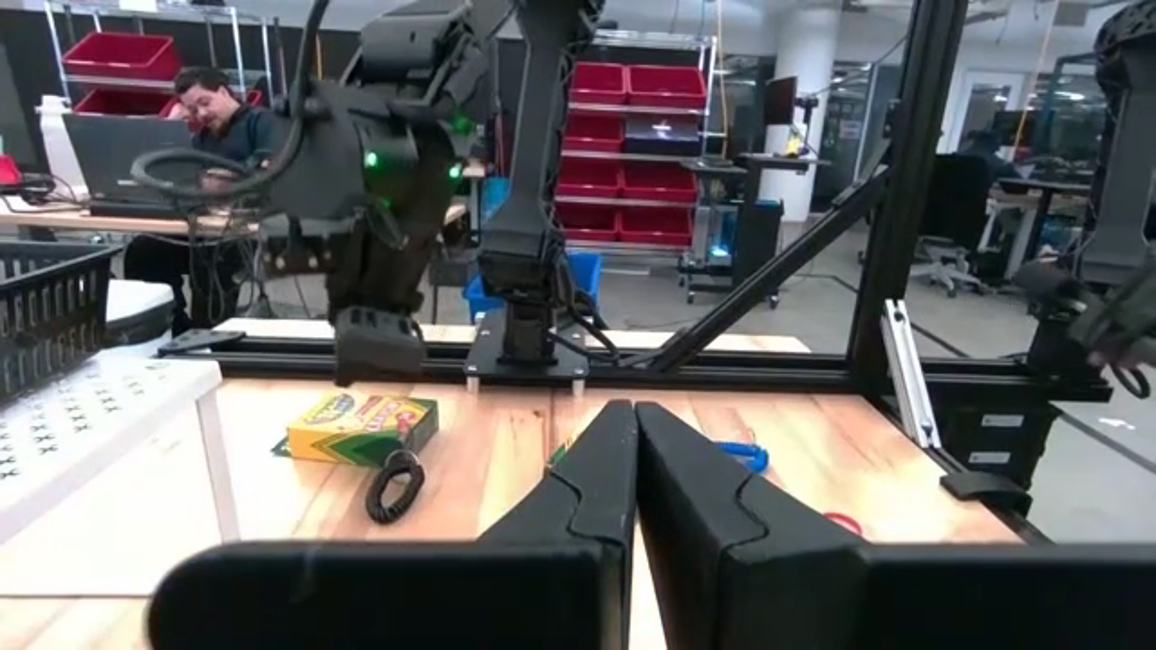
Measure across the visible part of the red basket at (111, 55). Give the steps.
Physical size ~ 66.1 cm
Opposite edges: (69, 51), (179, 59)
Apparent size = sqrt((179 - 69)**2 + (59 - 51)**2) = 110 px
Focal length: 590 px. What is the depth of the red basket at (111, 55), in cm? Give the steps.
Distance = focal length * physical size / apparent size = 590 * 66.1 / 110 = 354.5 cm
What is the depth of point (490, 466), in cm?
46.2
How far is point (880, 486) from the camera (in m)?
0.457
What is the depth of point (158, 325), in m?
1.620
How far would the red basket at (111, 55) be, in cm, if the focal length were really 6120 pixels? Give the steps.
Distance = focal length * physical size / apparent size = 6120 * 66.1 / 110 = 3677.6 cm
